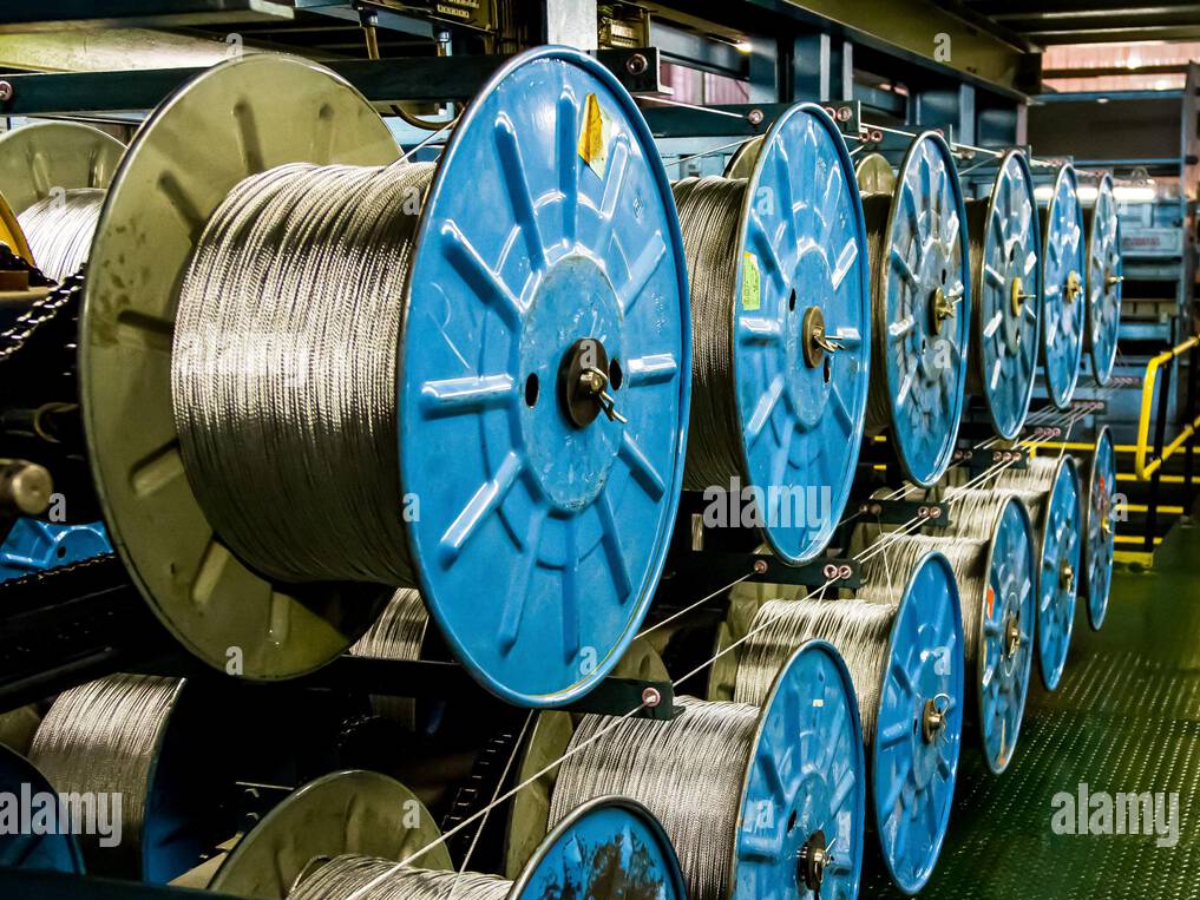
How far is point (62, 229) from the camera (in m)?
3.600
